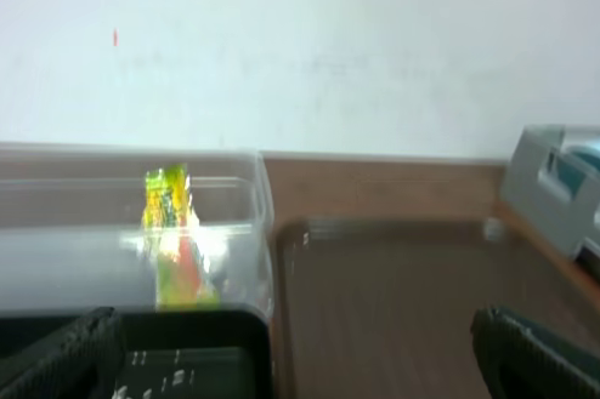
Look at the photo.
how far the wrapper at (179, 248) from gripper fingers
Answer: I estimate 267 mm.
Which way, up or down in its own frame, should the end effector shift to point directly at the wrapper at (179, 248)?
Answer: For pointing at the wrapper at (179, 248), the required vertical shift in gripper coordinates is down.
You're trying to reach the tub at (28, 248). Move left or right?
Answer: Looks like left.
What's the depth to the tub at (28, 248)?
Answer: The camera is 392 mm from the tub at (28, 248).
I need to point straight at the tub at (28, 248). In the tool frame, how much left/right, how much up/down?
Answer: To line the gripper up with the tub at (28, 248) in its own frame, it should move 269 mm left and 154 mm down.
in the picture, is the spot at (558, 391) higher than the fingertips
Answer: No.
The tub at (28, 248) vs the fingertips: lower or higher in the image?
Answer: In the image, the tub at (28, 248) appears higher than the fingertips.
